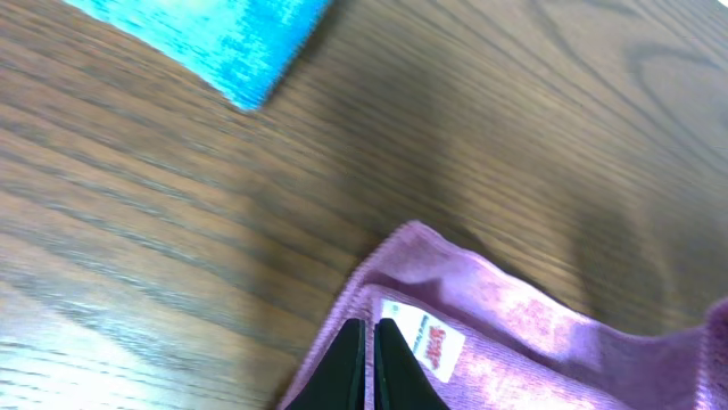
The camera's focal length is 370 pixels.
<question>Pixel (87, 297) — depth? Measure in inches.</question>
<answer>5.1</answer>
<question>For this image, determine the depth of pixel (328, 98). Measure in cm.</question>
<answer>17.2</answer>
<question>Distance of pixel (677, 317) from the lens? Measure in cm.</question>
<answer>22.7</answer>
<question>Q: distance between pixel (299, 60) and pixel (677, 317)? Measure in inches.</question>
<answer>10.6</answer>
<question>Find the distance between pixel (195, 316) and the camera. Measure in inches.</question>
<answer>5.5</answer>
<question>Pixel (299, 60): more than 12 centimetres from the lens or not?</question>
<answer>yes</answer>
